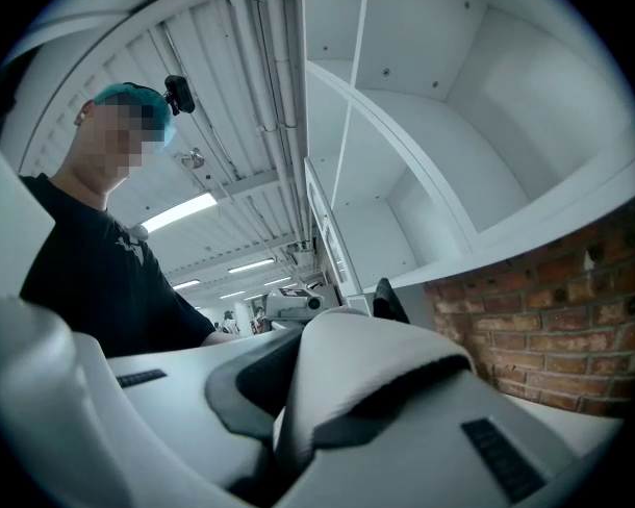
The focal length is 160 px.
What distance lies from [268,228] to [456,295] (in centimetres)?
323.6

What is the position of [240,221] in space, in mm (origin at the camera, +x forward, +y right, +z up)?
(2657, -1389, 597)

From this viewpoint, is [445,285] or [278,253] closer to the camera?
[445,285]

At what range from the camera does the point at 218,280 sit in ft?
12.16

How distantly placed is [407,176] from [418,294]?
1.329 feet

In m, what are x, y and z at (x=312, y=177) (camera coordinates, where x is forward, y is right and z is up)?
(0.646, -0.019, 0.334)

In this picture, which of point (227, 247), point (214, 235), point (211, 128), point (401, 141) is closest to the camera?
point (401, 141)

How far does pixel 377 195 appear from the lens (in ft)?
1.85

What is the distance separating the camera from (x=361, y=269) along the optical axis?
1.717 ft

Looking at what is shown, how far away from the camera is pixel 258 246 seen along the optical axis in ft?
11.78

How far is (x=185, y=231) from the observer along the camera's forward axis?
90.67 inches

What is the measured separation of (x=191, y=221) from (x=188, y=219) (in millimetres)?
64

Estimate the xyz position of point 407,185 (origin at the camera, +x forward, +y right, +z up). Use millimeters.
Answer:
(466, 304, 228)

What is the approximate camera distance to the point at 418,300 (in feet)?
1.62

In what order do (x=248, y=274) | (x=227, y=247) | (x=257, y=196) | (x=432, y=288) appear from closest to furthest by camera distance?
1. (x=432, y=288)
2. (x=257, y=196)
3. (x=227, y=247)
4. (x=248, y=274)

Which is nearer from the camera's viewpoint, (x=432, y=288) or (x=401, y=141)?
(x=401, y=141)

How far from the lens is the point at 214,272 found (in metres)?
3.58

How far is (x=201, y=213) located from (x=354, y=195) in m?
2.56

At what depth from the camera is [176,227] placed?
2.12 metres

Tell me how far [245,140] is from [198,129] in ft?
1.60

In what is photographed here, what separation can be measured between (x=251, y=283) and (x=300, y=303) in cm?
420.7

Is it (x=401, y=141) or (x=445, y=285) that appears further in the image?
(x=445, y=285)

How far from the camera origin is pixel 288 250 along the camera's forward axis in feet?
12.57
